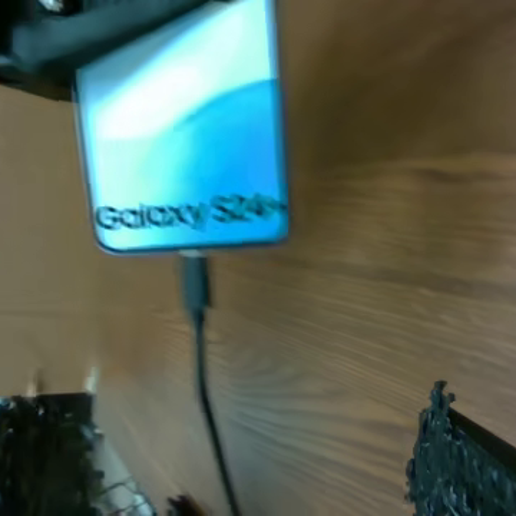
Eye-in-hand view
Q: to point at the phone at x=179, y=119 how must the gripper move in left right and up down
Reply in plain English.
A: The sideways and vertical offset from the gripper's axis to the phone at x=179, y=119 is 21 mm left and 47 mm up.
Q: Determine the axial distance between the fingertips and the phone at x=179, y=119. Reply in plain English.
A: Counting only the direction the gripper points, the phone at x=179, y=119 is ahead of the jaw tips by 96 mm.
